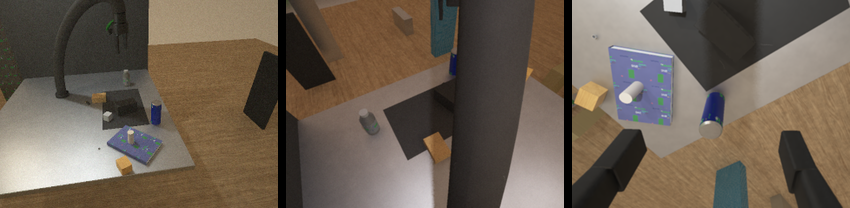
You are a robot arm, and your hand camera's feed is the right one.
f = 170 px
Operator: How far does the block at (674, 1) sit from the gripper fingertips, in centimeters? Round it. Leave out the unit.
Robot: 35
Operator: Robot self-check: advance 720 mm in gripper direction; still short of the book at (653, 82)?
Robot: No
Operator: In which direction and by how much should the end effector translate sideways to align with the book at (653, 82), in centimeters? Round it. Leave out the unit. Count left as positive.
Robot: 21
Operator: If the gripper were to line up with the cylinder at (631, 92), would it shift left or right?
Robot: left
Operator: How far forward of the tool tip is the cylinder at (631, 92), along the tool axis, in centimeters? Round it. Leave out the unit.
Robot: 29
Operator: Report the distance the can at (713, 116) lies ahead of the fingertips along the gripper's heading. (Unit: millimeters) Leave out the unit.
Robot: 247
